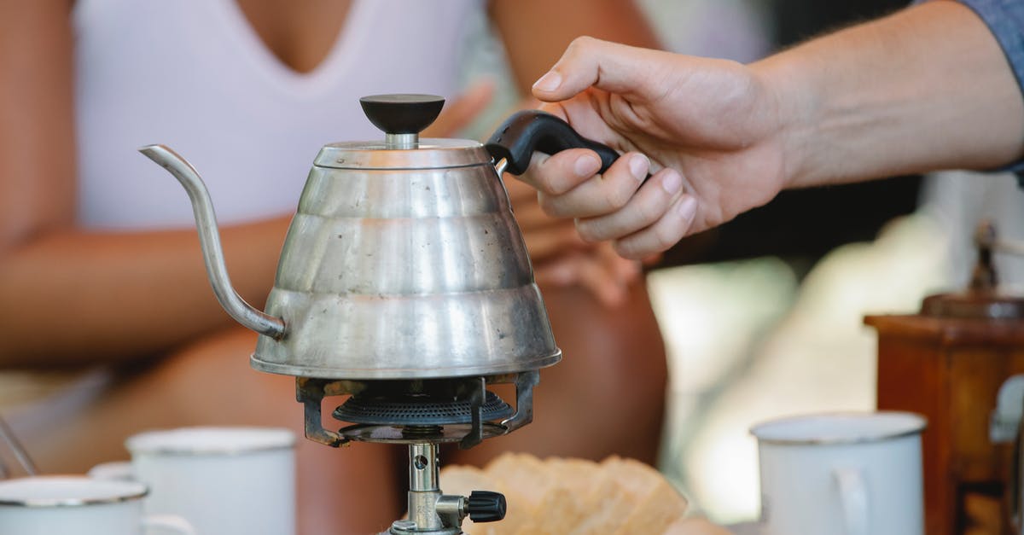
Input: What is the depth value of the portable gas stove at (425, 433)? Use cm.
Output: 84.8 cm
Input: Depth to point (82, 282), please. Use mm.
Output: 1403 mm
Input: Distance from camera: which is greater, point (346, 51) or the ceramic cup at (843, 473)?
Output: point (346, 51)
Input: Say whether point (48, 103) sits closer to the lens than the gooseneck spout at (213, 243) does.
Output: no
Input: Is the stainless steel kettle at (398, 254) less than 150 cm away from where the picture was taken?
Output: yes
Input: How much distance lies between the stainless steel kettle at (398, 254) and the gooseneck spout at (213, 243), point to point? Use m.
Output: 0.085 m
